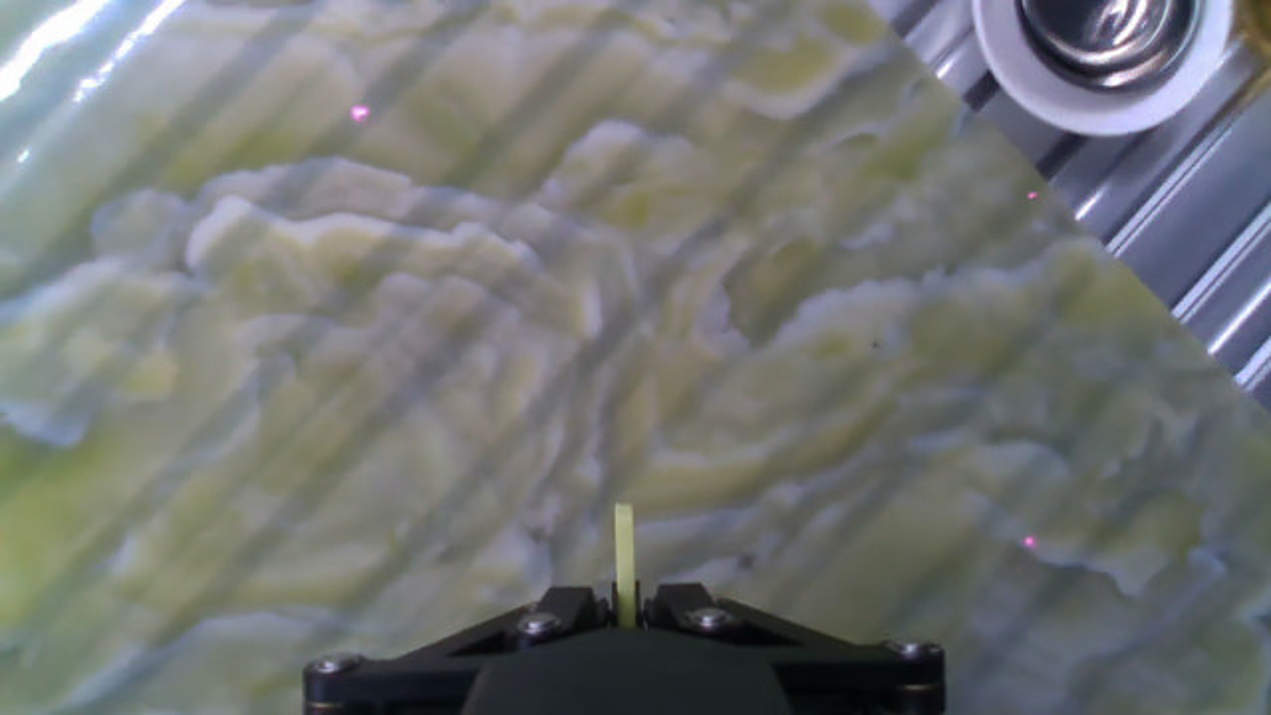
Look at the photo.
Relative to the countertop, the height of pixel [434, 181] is 0.0 inches.
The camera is 13.1 inches above the countertop.
